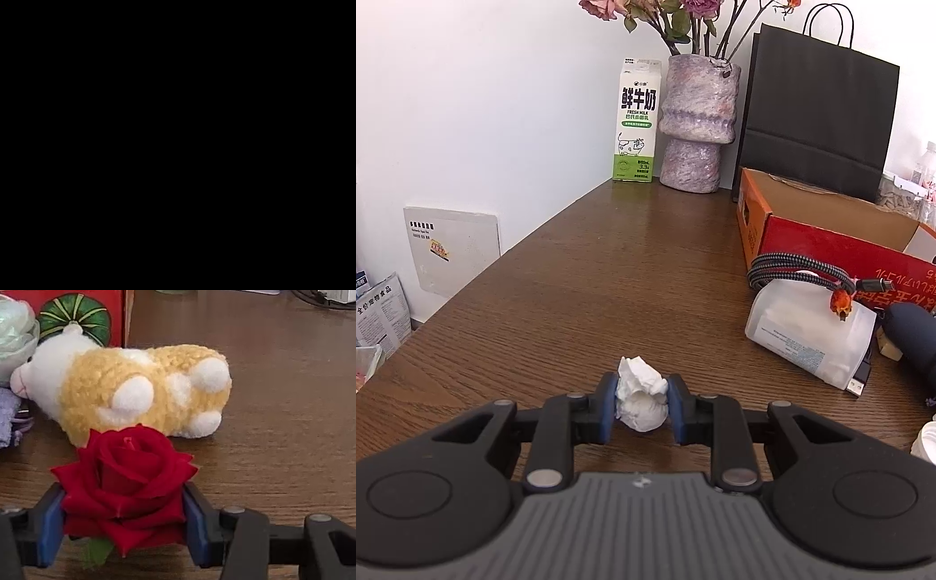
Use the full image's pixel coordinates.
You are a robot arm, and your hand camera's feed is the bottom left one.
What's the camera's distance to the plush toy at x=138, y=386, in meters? 0.188
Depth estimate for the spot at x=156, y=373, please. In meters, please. 0.202
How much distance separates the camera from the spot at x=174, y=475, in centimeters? 12.7
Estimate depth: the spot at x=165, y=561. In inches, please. 6.8
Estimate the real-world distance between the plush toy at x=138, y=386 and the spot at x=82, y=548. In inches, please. 3.2
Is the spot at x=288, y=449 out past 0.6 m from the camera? No.
